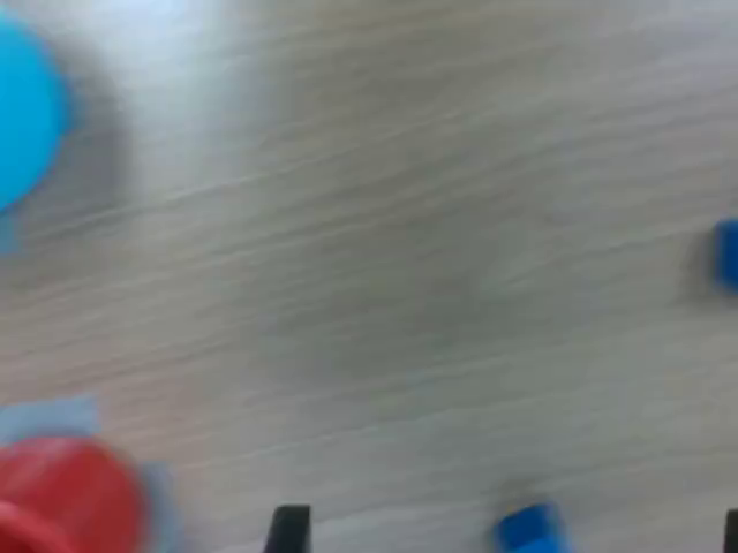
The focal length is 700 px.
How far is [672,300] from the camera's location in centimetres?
29.9

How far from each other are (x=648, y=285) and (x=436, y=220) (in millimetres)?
93

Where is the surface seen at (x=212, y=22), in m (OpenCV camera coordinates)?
(-0.060, -0.099, 0.275)

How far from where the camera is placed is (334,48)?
10.93 inches

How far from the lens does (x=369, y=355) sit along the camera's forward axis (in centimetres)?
30.3

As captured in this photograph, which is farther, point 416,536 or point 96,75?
point 416,536

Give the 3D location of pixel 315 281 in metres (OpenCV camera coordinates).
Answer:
(-0.022, 0.001, 0.296)

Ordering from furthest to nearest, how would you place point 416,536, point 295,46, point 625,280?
point 416,536 → point 625,280 → point 295,46

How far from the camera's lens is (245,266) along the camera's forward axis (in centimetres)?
29.4

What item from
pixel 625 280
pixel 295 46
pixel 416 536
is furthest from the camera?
pixel 416 536

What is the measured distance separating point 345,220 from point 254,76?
67mm

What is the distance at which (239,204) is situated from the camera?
0.29 meters

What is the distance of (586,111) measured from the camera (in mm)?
283

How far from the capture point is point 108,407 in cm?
30.6

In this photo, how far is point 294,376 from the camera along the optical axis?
304 mm

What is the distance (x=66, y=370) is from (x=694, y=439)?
0.27m

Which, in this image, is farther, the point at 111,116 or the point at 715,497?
the point at 715,497

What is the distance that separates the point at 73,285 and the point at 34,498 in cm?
8.7

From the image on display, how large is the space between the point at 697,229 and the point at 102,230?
0.24m

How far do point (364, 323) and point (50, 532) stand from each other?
13.8 cm

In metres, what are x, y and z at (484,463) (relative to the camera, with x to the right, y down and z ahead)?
(0.052, 0.082, 0.313)

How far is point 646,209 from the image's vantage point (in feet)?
0.95
